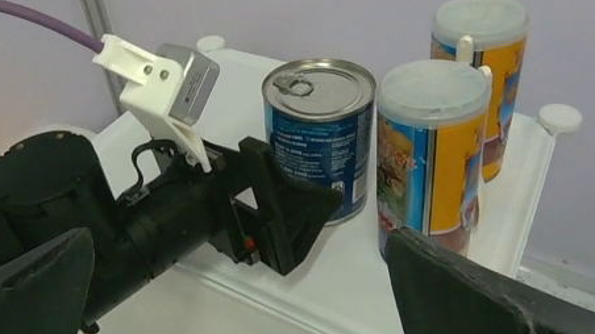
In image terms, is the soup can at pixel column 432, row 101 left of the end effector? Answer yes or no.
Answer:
no
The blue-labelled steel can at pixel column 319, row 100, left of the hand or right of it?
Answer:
Right, I think.
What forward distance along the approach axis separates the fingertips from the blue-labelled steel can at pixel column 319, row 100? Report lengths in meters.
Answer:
Close to 0.201 m.
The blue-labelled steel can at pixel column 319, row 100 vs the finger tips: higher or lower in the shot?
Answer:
The blue-labelled steel can at pixel column 319, row 100 is higher in the shot.
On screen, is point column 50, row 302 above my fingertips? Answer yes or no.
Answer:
No.
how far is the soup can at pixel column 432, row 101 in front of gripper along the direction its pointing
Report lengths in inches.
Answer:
5.5 in or so.
